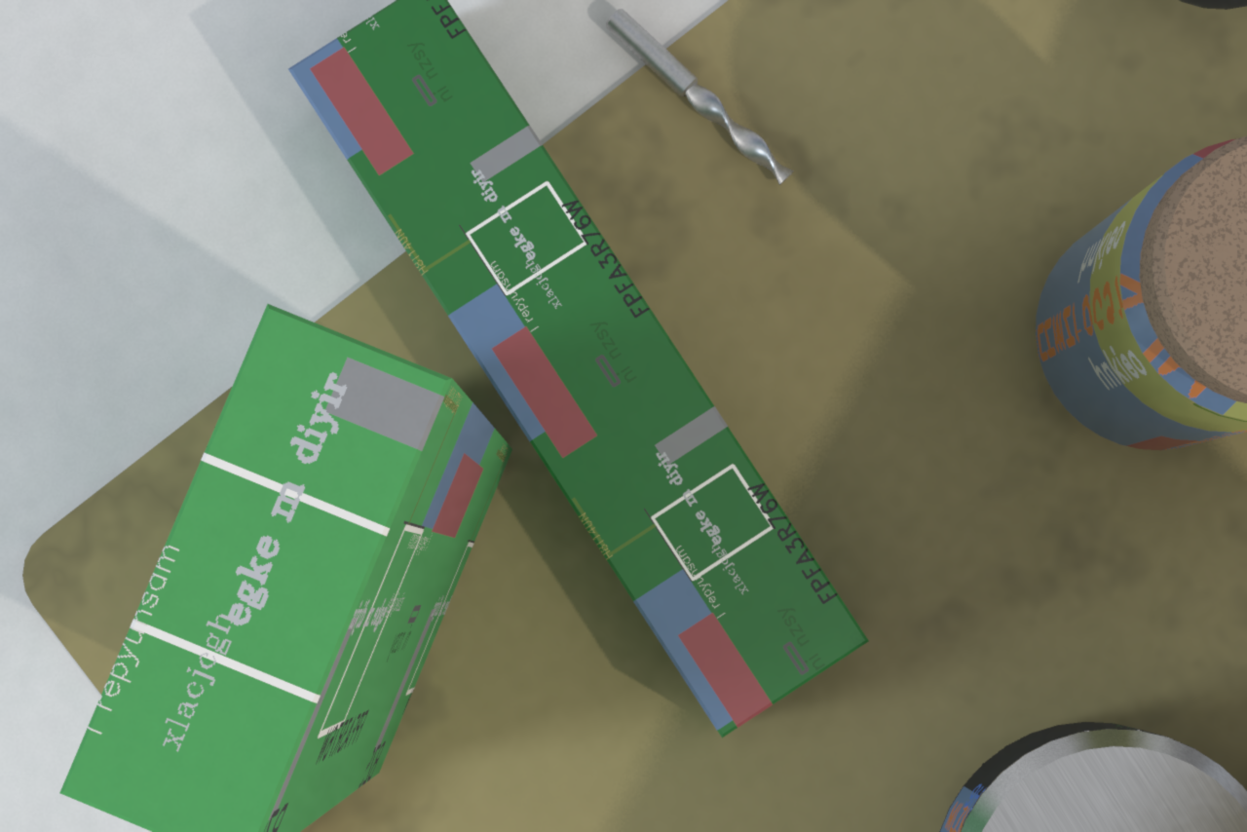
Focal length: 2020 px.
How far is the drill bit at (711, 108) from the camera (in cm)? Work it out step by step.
True span ≈ 6.4 cm
Edges: (612, 16), (786, 177)
Apparent span = sqrt((786 - 612)^2 + (177 - 16)^2) = 237 px
Distance from the camera = focal length * true span / apparent span = 2020 * 6.4 / 237 = 54.5 cm
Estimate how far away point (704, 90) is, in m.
0.546
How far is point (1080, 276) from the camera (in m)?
0.488
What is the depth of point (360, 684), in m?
0.407
